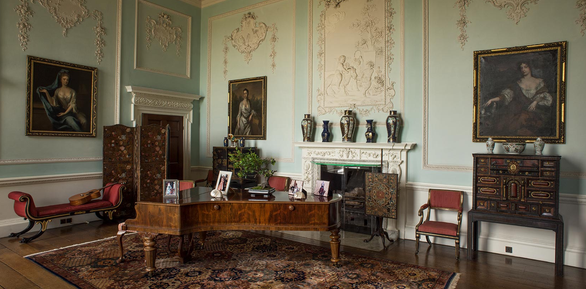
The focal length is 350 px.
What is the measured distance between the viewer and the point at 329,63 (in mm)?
6912

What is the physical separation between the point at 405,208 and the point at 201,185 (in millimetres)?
5256

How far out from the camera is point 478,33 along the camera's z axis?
546 cm

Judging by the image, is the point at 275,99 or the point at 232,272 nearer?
the point at 232,272

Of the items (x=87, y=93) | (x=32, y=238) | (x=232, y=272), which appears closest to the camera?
(x=232, y=272)

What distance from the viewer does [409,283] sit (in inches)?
157

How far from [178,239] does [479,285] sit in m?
4.20

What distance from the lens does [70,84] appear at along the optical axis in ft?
21.6

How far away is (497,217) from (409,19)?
11.6ft

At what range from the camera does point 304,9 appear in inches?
287

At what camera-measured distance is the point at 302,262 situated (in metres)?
4.61

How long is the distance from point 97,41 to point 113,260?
15.0 feet

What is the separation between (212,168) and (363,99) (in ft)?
12.6

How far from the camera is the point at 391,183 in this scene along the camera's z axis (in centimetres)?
560

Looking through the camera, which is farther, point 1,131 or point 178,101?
point 178,101

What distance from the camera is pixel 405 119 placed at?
6.06m

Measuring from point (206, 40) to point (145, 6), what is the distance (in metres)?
1.58

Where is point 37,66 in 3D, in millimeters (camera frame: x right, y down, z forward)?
(-4504, -1378, 6163)

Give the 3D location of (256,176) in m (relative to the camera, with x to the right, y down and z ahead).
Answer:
(-0.80, 0.70, 7.69)

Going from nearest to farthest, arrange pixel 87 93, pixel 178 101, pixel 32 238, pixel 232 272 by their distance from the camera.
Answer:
pixel 232 272 → pixel 32 238 → pixel 87 93 → pixel 178 101

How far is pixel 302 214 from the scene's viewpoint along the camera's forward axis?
13.5 ft

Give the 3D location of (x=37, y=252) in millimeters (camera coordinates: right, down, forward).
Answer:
(-3649, 1534, 4982)

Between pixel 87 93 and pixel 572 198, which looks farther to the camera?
pixel 87 93
